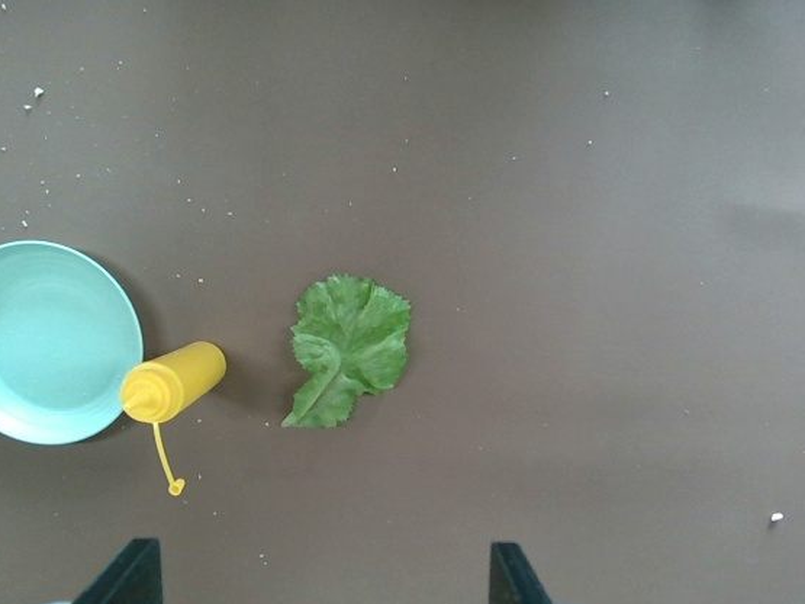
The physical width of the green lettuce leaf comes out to 11 cm.
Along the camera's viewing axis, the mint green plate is 56 cm out.
